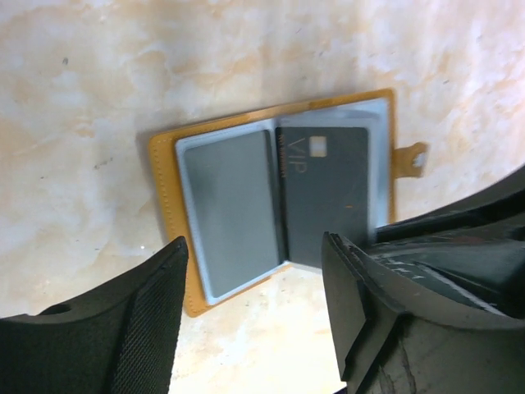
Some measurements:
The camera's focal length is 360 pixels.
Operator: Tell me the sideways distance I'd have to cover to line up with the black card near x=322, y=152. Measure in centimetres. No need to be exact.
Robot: 3 cm to the right
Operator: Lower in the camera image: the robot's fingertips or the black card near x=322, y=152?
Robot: The robot's fingertips
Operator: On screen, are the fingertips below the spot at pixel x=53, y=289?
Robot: No
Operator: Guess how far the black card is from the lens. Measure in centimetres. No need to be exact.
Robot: Roughly 19 cm
